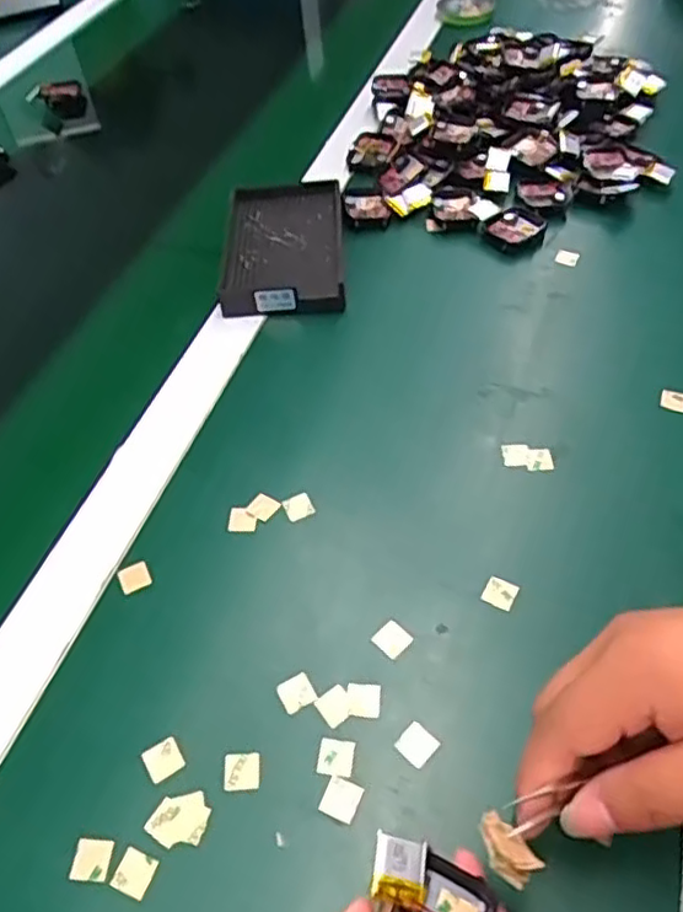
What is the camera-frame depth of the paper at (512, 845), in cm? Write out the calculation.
Edge pixels: (483, 816), (529, 881)
True span parallel to the image plane ~ 2.9 cm
Span in the image = sqrt((529 - 483)**2 + (881 - 816)**2) = 80 px
Focal length ~ 720 px
Depth = focal length * true span / span in the image = 720 * 2.9 / 80 = 26.1 cm
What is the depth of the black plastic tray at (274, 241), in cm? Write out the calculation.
Edge pixels: (284, 185), (284, 315)
True span parallel to the image plane ~ 10.0 cm
Span in the image = 315 - 185 = 130 px
Depth = focal length * true span / span in the image = 720 * 10.0 / 130 = 55.4 cm
